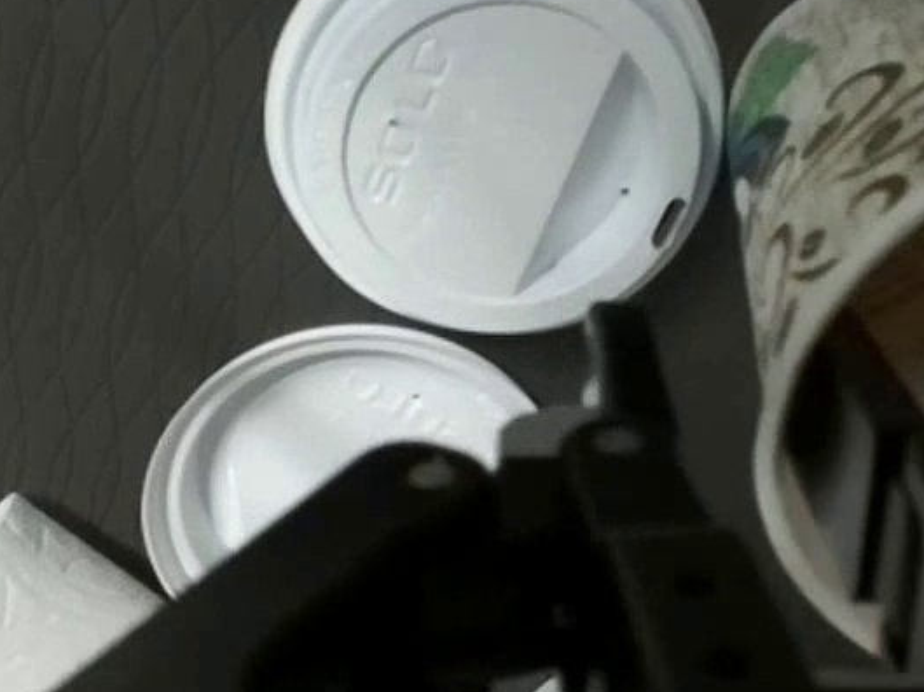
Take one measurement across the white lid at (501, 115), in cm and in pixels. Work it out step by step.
Real size ≈ 8.8 cm
Edge pixels: (266, 115), (720, 115)
Size in pixels = 720 - 266 = 454 px
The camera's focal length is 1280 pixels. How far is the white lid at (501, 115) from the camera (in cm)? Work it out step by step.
Depth = focal length * real size / size in pixels = 1280 * 8.8 / 454 = 24.8 cm
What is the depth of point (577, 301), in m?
0.261
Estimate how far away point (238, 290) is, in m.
0.273
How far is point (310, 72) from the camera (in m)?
0.241
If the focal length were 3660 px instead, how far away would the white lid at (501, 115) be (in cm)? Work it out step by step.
Depth = focal length * real size / size in pixels = 3660 * 8.8 / 454 = 70.9 cm
